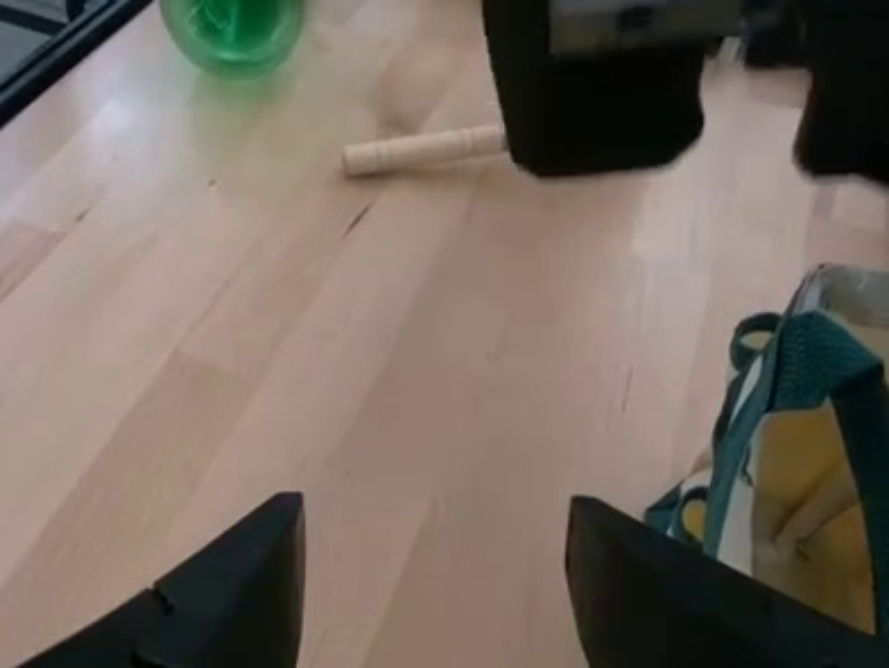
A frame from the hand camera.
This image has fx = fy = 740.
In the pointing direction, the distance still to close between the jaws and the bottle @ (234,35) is 16.1in.
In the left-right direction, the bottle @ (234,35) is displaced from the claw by 3.9in left.
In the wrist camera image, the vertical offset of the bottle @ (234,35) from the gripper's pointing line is 4.4in up.
